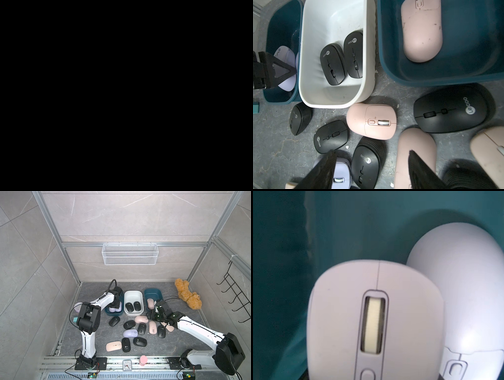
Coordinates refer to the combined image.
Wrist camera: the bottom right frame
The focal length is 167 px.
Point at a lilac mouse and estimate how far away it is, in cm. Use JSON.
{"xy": [374, 345], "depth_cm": 6.3}
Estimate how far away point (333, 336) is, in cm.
6.5
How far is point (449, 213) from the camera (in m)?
0.107
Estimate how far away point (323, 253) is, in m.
0.126
